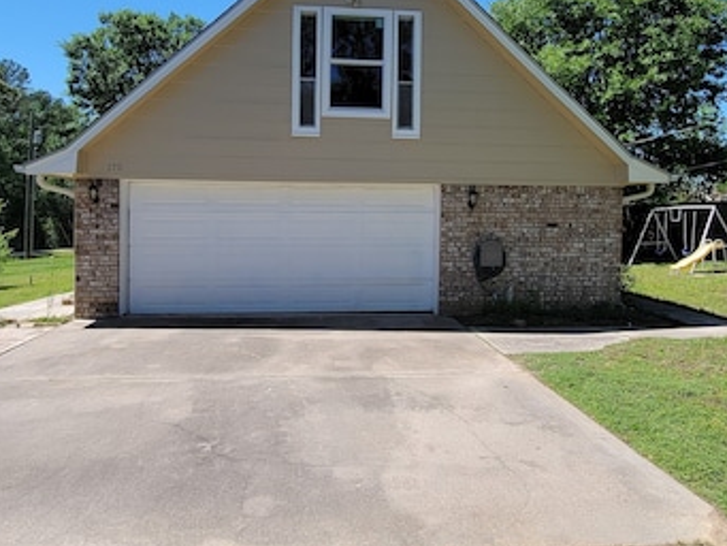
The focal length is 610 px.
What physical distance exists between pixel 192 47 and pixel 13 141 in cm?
4187

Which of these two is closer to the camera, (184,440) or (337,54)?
(184,440)

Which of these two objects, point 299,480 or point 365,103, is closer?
point 299,480

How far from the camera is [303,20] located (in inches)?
368

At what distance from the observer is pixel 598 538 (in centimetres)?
337

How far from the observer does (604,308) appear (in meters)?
10.4

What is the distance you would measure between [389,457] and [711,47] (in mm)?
26070

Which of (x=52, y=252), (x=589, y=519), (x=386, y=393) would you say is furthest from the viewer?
(x=52, y=252)

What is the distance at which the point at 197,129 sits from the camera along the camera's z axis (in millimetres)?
9324

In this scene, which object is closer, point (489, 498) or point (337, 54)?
point (489, 498)

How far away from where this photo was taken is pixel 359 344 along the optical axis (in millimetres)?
7997

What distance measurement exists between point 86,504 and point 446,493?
216 centimetres

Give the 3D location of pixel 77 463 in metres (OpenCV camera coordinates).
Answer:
(-1.96, 1.29, 4.30)

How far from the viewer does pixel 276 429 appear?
16.3ft

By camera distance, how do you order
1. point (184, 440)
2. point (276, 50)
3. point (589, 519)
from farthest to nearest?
point (276, 50)
point (184, 440)
point (589, 519)

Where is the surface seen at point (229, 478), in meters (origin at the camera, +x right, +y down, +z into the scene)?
(-0.87, 1.31, 4.08)

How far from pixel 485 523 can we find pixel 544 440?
56.2 inches

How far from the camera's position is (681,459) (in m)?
4.34

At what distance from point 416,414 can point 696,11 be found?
24.4m

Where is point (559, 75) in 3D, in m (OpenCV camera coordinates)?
(7.28, -7.38, 22.12)

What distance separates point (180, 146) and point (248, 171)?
1.12 metres

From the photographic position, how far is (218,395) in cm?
582

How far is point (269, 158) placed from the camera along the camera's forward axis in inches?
374
